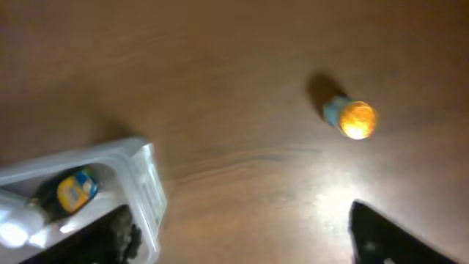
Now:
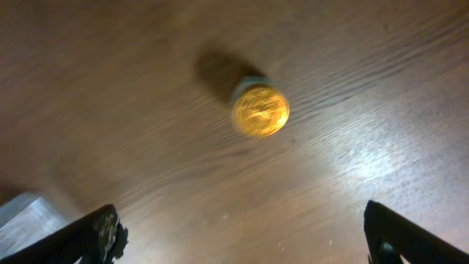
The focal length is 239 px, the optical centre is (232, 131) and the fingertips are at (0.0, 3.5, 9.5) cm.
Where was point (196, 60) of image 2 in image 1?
[309, 77]
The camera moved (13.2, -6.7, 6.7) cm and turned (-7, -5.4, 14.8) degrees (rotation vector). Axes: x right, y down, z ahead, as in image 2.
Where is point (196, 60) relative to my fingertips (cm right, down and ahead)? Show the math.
Match in image 1: (309, 77)
Lens distortion: small
With the camera's turn undone = (309, 77) rotated by (7, 5.4, -14.8) degrees = (317, 21)
Parallax in x = 317 - 196 = 121 px
Pixels from centre = 317 - 232 = 85 px
Depth = (focal length * move right - pixels from centre * move ahead) / parallax = (239 * 13.2 - 85 * 6.7) / 121 = (3154.8 - 569.5) / 121 = 2585.3 / 121 = 21.4 cm
Right of the camera = (x - centre x) * depth / focal length = (196 - 232) * 21.4 / 239 = -3.2 cm
Down from the camera = (y - centre y) * depth / focal length = (60 - 131) * 21.4 / 239 = -6.4 cm
Offset = (right, down, depth) - fingertips = (-3.2, -6.4, 21.4) - (0.0, 3.5, 9.5) = (-3.2, -9.9, 11.9) cm
Would the fingertips close on that exact spot? no
